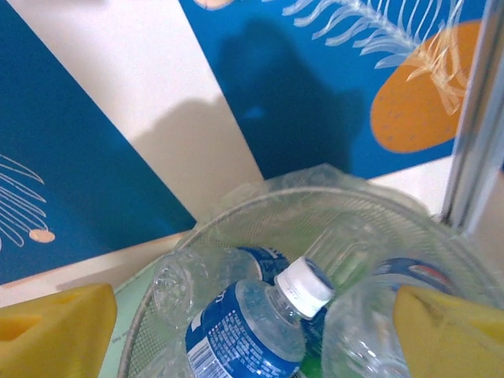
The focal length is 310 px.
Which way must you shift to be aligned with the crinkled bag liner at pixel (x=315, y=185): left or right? right
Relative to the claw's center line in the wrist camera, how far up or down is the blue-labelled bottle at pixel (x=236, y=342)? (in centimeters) down by 7.6 cm
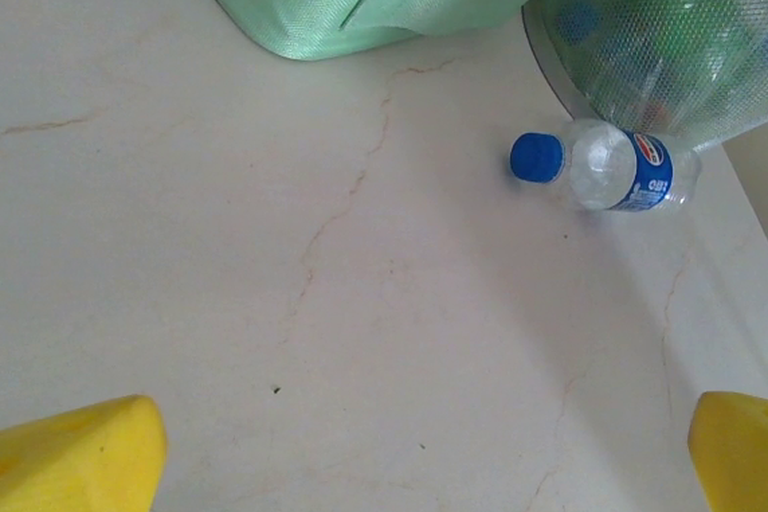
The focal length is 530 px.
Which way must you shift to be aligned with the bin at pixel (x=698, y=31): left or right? right
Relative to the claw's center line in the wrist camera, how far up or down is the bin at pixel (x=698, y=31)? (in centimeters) up by 3.8 cm
